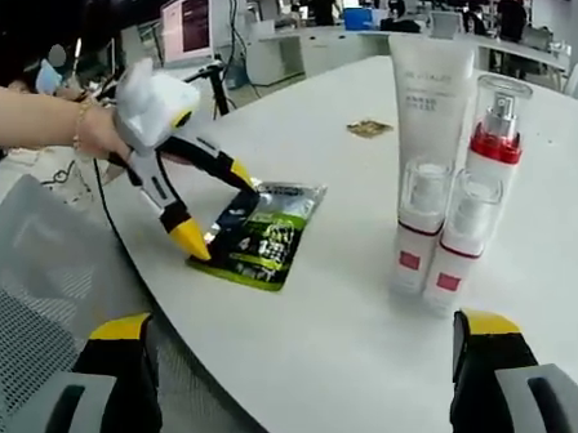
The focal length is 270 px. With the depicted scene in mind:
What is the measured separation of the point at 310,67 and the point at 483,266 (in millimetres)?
3080

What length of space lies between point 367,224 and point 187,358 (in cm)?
22.3

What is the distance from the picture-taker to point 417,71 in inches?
5.96

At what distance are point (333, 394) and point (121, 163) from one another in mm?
303

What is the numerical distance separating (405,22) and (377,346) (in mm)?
2757

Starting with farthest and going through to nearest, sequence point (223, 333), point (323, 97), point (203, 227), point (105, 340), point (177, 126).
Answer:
1. point (323, 97)
2. point (203, 227)
3. point (177, 126)
4. point (223, 333)
5. point (105, 340)

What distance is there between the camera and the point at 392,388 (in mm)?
156

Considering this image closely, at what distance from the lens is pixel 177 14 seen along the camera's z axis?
24.84 inches

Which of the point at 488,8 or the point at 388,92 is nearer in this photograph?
the point at 388,92

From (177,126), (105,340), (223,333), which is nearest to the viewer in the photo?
(105,340)

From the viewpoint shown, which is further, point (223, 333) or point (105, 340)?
point (223, 333)

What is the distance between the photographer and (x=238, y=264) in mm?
275

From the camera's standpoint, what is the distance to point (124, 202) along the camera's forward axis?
418mm

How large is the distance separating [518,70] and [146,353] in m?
3.619

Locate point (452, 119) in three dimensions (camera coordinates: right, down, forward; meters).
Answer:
(0.112, -0.066, 0.155)

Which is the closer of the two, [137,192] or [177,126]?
[177,126]

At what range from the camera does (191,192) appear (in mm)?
399

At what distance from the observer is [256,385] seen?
0.584ft

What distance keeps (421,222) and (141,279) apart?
0.298 m

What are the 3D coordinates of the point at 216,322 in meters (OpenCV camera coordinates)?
(-0.066, 0.096, 0.227)

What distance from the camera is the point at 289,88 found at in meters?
0.748

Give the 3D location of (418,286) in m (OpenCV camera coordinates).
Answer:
(0.097, 0.055, 0.185)

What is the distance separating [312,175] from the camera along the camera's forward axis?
373 mm
